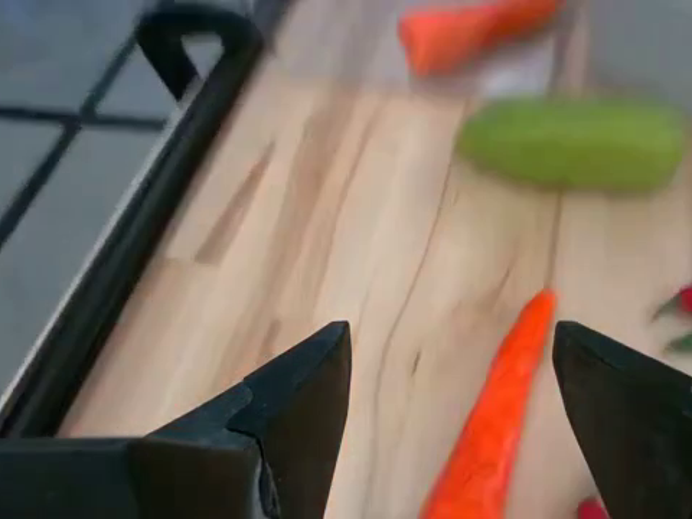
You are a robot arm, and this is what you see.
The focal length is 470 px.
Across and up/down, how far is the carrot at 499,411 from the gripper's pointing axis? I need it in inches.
1.1 in to the right; 2.9 in down

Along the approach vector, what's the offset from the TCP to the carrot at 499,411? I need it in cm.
7.2 cm

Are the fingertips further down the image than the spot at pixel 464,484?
no

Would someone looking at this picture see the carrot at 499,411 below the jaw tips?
yes

